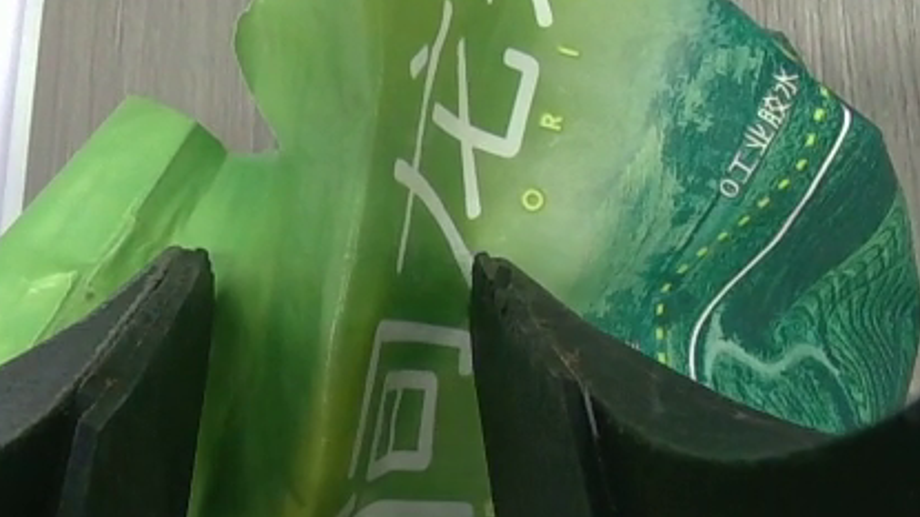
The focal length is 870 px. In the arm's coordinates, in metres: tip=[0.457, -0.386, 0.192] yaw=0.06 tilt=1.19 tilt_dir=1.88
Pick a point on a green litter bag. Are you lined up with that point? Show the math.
Green litter bag: at (486, 72)
Spot straight below the gripper: (339, 273)
Error right in the picture ≈ 0.024 m
Error up in the picture ≈ 0.035 m
Picture right, in the arm's axes = (cos(yaw), sin(yaw)) = (cos(0.06), sin(0.06)) = (0.998, 0.060)
Picture up, in the arm's axes = (-sin(yaw), cos(yaw)) = (-0.060, 0.998)
Move = error right × picture right + error up × picture up = 0.024 × (0.998, 0.060) + 0.035 × (-0.060, 0.998) = (0.022, 0.036) m
New position = tip + move = (0.457, -0.386) + (0.022, 0.036) = (0.479, -0.350) m
Distance to move = √(0.022² + 0.036²) = 0.042 m
Lined up (within 0.02 m)? 0.042 ≥ 0.02, so no
